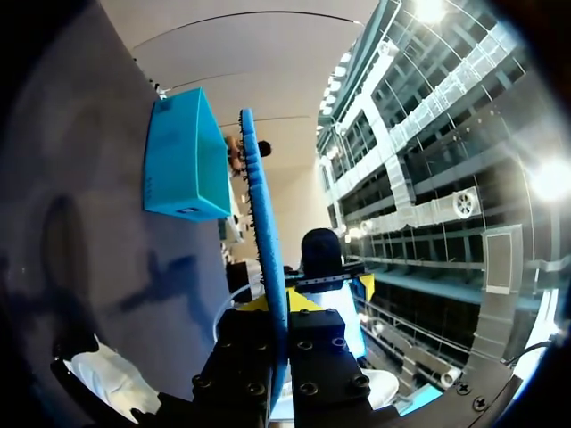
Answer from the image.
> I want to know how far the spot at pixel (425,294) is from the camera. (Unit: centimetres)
387.0 cm
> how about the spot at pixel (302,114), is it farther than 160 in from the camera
No
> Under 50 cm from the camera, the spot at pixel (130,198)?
Yes
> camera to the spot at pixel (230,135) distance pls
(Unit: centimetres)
229.2 cm
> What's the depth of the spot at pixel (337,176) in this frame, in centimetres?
683.8 cm
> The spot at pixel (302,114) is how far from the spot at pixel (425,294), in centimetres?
536.8 cm
